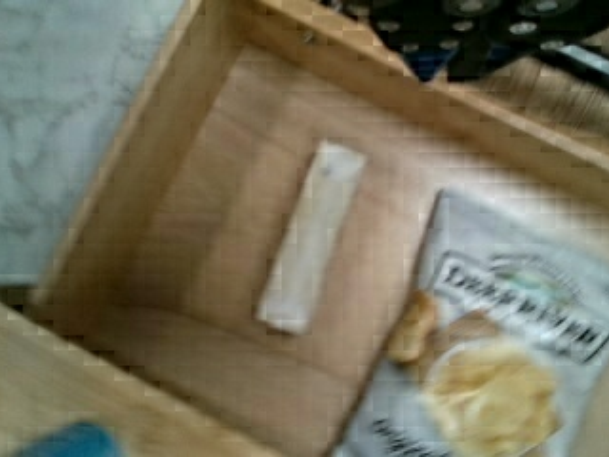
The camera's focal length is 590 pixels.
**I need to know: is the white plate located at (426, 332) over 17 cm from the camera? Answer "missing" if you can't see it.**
missing

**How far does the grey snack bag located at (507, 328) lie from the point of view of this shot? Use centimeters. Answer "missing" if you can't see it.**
33.0 cm

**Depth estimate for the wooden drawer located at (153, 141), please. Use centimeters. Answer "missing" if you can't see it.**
34.6 cm

